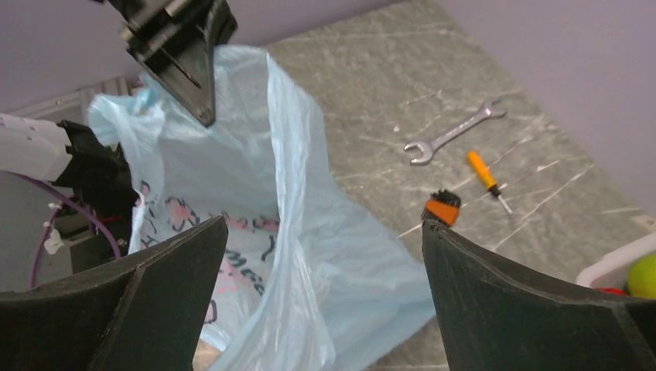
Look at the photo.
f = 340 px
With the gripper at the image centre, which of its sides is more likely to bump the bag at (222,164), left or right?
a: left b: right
a: left
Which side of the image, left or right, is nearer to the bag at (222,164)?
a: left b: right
a: left
